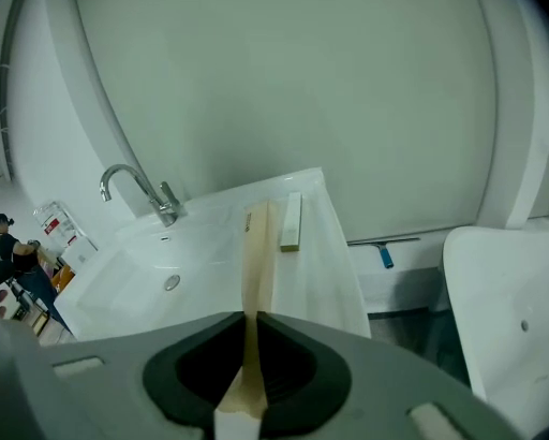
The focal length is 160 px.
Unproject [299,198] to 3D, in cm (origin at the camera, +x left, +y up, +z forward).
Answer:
(-6.1, 5.3, 39.2)

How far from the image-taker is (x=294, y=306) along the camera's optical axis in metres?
0.186

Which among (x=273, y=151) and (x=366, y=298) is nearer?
(x=273, y=151)

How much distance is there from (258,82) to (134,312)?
845 millimetres

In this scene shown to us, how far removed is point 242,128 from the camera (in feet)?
1.617

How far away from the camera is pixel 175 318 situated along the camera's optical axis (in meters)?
0.350

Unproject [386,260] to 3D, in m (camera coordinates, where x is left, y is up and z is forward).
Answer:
(-0.437, -0.147, 0.568)

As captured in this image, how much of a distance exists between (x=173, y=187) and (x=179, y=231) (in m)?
0.310

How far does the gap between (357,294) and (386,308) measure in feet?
2.584

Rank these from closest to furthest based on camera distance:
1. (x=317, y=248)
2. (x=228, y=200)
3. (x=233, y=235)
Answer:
(x=317, y=248) → (x=233, y=235) → (x=228, y=200)

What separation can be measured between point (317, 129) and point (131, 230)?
0.851m

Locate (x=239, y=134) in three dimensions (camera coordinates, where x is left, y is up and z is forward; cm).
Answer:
(11.0, 28.8, 50.6)

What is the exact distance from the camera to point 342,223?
2.129ft

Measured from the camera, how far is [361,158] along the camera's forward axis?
50.2cm

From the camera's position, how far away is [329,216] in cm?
30.3

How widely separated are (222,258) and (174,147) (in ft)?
1.589

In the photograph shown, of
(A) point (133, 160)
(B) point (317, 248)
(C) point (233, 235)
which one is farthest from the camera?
(A) point (133, 160)

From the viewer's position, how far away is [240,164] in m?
0.567

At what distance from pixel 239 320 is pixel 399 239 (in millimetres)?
780

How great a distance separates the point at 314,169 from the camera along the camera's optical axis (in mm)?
417

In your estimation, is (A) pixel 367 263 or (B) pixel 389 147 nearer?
(B) pixel 389 147

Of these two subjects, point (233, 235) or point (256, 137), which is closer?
point (233, 235)

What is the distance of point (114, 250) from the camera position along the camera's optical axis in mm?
499
